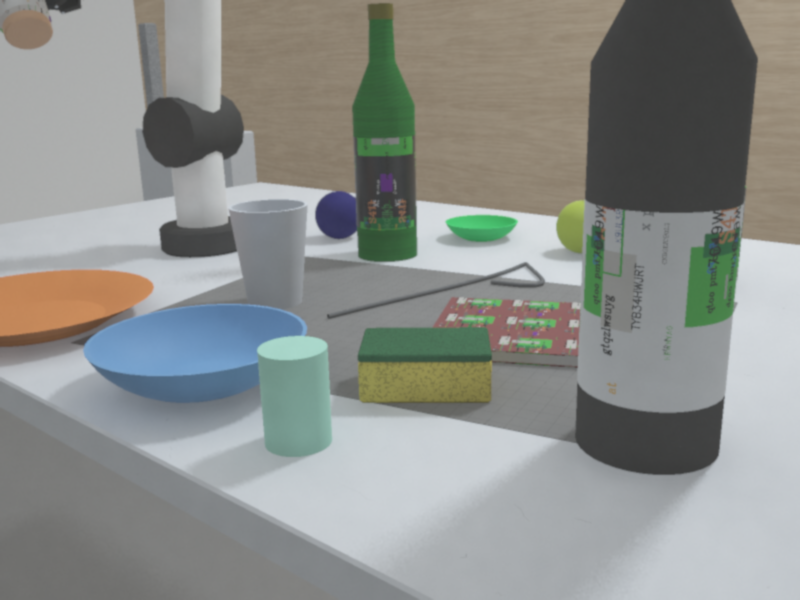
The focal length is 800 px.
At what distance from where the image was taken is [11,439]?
251.2 cm

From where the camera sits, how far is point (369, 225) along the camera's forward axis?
97.9cm

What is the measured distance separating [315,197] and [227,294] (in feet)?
2.106

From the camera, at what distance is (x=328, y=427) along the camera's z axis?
0.513m

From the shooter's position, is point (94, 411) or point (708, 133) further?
point (94, 411)

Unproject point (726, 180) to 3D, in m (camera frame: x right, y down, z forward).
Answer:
(0.173, -0.063, 0.425)

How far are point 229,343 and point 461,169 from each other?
318.2 cm

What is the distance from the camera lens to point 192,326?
68.0cm

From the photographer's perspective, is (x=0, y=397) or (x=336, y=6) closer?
(x=0, y=397)

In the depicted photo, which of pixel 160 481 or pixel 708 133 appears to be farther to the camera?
pixel 160 481

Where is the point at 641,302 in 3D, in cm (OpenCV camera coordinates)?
(13.4, 0.1, 44.4)

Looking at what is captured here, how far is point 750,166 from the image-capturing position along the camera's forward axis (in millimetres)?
2887

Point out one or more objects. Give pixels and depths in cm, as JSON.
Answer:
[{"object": "ball", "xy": [337, 215], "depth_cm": 108.2}, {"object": "bowl", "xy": [189, 350], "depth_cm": 66.7}]

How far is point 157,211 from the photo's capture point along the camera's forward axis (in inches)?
54.14

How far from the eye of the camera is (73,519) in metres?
2.056

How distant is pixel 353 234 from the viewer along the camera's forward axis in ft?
3.775

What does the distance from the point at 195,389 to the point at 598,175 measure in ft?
0.981

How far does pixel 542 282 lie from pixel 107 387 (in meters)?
0.458
